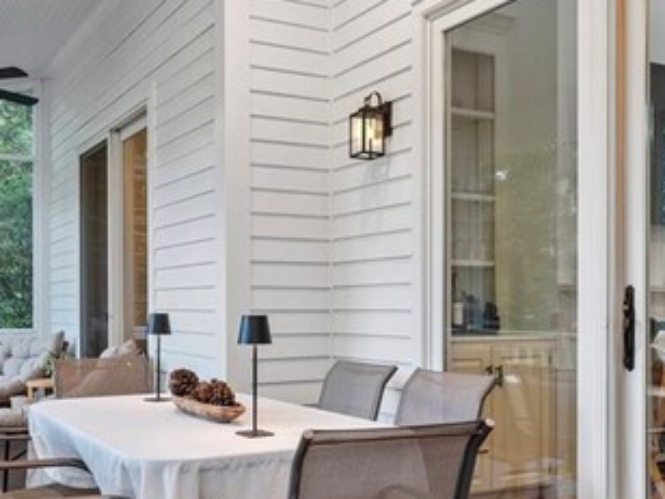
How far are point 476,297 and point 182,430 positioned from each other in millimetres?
1754

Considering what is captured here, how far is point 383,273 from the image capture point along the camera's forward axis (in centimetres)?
442

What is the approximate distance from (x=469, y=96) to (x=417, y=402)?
1575 mm

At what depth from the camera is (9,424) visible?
5210mm

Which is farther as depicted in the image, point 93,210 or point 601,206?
point 93,210

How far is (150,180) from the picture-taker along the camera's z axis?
5884 mm

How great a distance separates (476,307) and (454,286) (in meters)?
0.16

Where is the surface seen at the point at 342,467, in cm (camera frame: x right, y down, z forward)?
(2, 52, 193)

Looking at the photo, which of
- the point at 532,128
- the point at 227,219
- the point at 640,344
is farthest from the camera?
the point at 227,219

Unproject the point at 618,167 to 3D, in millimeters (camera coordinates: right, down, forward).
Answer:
(1063, -301, 3197)

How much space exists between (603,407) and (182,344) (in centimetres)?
286

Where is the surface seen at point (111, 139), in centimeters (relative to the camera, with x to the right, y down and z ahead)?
(-187, -92, 677)

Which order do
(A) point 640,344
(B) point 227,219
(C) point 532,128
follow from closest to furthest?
(A) point 640,344
(C) point 532,128
(B) point 227,219

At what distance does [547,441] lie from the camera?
11.6 feet

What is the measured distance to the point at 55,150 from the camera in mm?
8174

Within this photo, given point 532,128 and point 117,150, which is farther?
point 117,150

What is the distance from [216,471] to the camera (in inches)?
92.9

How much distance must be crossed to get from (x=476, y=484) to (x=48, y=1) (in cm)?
487

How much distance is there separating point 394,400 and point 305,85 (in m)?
1.89

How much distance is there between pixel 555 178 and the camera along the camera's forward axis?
3555 mm

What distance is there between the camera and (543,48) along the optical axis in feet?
12.0

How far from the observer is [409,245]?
422 cm

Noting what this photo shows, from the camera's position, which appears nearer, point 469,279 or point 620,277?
point 620,277
